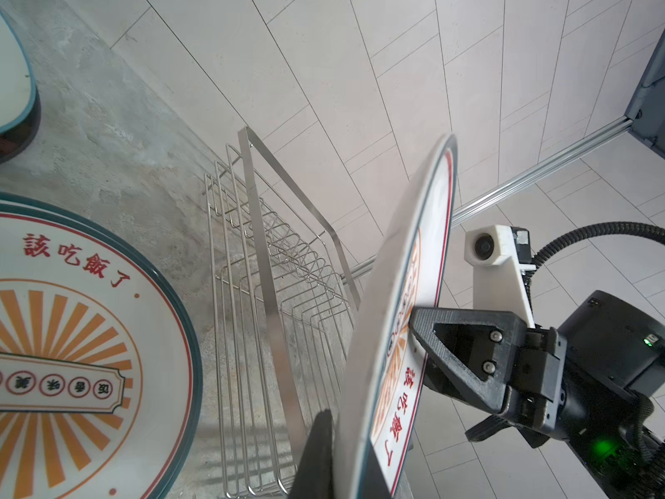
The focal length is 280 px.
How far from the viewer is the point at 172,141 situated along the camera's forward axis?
42.0 centimetres

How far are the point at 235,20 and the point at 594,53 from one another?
30.66 inches

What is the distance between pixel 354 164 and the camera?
0.699 metres

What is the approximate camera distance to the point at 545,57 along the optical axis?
628mm

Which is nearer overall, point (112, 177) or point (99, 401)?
point (99, 401)

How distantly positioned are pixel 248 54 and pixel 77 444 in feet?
1.710

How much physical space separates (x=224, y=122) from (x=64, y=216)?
405 millimetres

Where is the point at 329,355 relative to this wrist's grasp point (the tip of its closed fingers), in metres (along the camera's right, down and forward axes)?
(-0.006, 0.149, 0.473)

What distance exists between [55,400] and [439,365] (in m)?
0.224

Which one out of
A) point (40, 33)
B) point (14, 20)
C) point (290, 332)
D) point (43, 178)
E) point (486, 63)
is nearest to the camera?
point (43, 178)

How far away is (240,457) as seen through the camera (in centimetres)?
26.1

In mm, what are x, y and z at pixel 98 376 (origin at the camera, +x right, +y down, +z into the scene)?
(-148, 75, 171)

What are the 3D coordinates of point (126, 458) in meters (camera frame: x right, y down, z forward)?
(-0.124, 0.118, 0.161)

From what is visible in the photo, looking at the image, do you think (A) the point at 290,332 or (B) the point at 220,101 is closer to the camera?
(A) the point at 290,332

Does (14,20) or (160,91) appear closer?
(14,20)

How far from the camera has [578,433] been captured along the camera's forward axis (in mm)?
230

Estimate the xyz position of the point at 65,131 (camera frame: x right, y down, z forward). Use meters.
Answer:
(-0.248, -0.103, 0.265)

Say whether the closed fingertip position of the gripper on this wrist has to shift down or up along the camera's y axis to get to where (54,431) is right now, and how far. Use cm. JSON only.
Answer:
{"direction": "down", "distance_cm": 3.3}

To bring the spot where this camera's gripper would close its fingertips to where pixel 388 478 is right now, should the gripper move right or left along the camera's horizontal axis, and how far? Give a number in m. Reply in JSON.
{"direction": "right", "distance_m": 0.029}

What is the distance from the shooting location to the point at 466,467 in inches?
25.93

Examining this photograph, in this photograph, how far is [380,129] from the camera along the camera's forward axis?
0.647 meters

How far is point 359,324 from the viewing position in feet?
0.259

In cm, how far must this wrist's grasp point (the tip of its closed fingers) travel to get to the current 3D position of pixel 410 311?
10.1

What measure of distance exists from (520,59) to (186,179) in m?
0.706

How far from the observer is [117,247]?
8.58 inches

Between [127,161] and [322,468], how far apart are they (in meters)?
0.368

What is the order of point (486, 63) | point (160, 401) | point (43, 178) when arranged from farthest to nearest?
point (486, 63) → point (43, 178) → point (160, 401)
